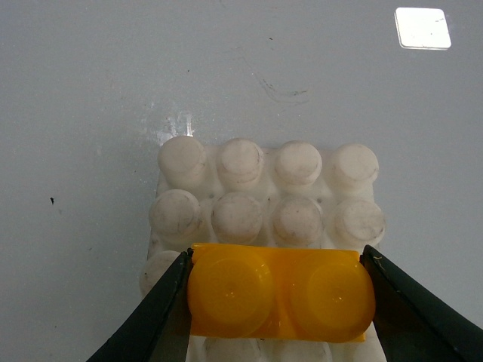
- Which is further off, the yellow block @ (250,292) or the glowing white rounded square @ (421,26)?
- The glowing white rounded square.
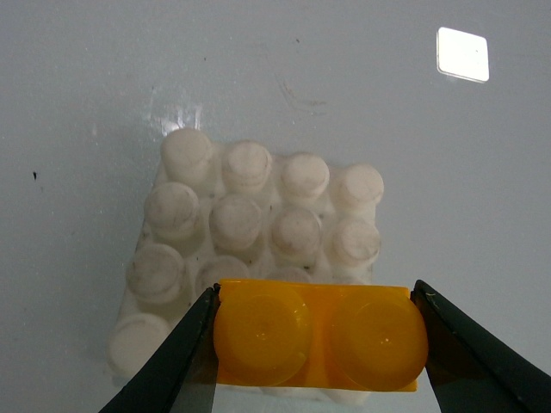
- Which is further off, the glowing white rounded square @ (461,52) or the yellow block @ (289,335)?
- The glowing white rounded square.
